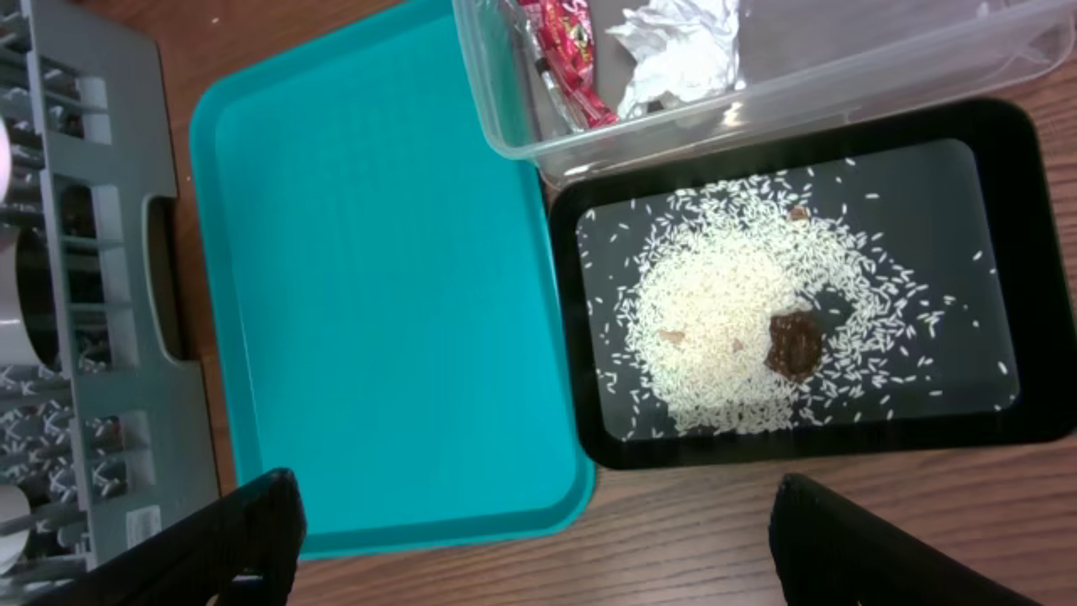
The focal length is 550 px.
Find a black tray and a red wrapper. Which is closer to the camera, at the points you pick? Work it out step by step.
Black tray: pixel (963, 182), depth ≈ 32.4 cm
Red wrapper: pixel (578, 56), depth ≈ 37.8 cm
Compare the depths: 32.4 < 37.8
Answer: black tray
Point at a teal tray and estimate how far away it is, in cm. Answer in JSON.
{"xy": [379, 266], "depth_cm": 43.8}
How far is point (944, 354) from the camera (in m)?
0.324
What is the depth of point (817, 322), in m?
0.345
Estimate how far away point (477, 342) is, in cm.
41.2
